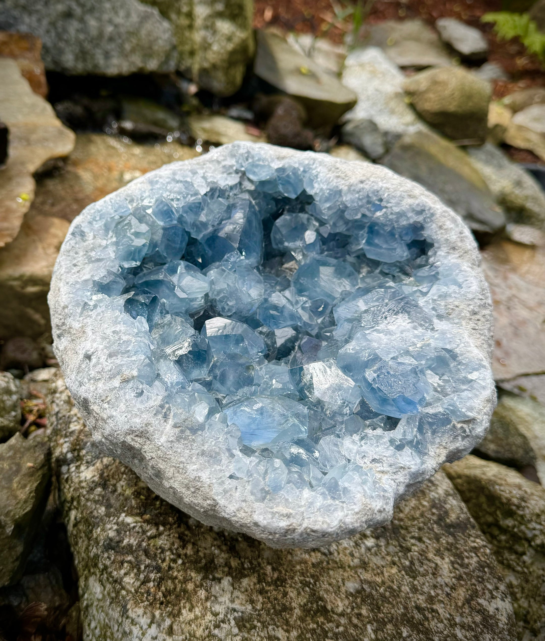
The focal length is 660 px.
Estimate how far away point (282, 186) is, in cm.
23.8
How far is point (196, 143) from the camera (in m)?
0.481
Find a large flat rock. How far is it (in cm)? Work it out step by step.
Location: (446, 177)
Opposite edges: (400, 138), (504, 224)
Size in the image = √((504 - 400)² + (224 - 138)²) = 135 px
Actual size ≈ 10.0 cm
Depth = focal length × actual size / size in the image = 660 × 10.0 / 135 = 48.9 cm
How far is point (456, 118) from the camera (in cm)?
56.6
